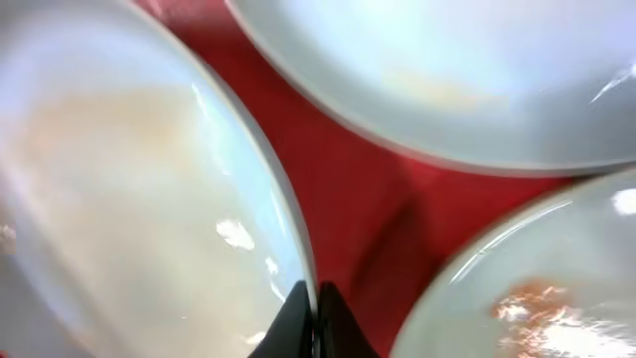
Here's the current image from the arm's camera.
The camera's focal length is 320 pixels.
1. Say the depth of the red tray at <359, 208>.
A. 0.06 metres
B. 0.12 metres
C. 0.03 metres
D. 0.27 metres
B
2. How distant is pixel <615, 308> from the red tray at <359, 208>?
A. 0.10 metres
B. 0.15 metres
A
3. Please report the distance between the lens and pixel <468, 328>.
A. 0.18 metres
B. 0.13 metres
B
